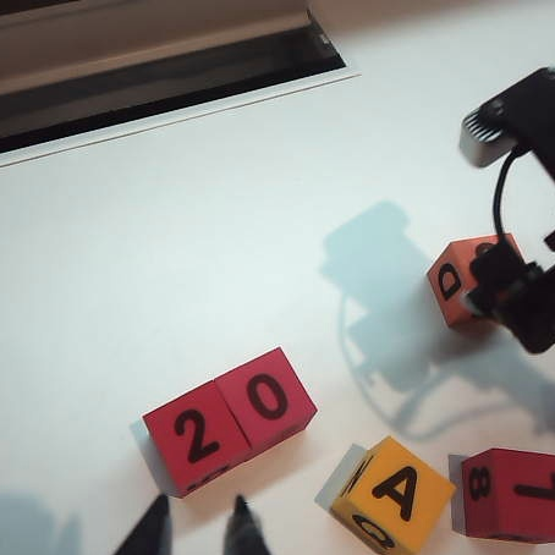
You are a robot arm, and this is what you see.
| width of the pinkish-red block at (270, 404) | 0.048 meters |
